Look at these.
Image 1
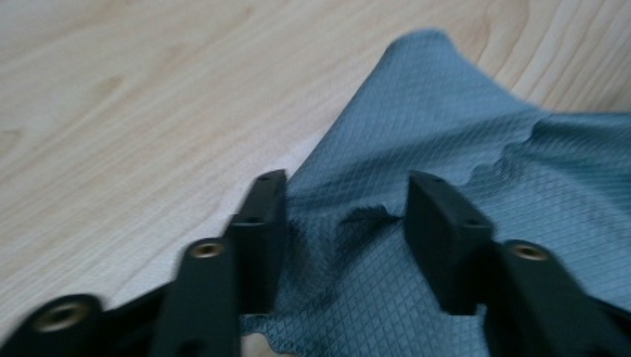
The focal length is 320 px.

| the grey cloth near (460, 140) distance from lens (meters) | 0.126 |
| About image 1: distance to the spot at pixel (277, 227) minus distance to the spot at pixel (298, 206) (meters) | -0.027 |
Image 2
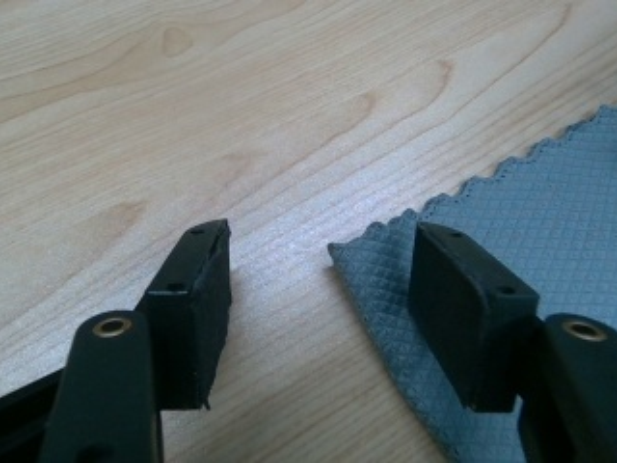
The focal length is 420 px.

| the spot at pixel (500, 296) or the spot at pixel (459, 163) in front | spot at pixel (500, 296) |
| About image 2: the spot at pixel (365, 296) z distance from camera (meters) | 0.097 |
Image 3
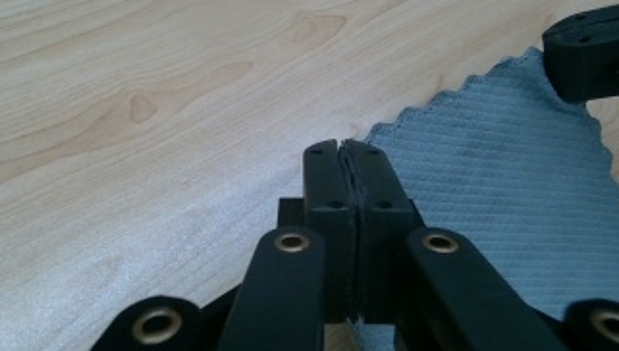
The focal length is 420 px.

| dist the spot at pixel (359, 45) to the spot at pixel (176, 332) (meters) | 0.201 |
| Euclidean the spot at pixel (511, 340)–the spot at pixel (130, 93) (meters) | 0.181 |
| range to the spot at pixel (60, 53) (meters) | 0.191 |
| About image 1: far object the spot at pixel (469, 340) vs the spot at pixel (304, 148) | spot at pixel (304, 148) |
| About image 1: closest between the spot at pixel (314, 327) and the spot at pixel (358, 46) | spot at pixel (314, 327) |
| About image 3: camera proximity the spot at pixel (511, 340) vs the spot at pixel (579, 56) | spot at pixel (511, 340) |
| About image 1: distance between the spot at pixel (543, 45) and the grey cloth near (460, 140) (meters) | 0.104 |
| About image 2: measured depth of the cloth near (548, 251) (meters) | 0.120 |
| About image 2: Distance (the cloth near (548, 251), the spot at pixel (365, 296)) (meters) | 0.059 |
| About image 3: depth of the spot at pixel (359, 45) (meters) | 0.229 |
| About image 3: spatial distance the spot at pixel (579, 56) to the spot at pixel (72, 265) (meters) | 0.182 |
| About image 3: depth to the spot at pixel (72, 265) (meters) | 0.147 |
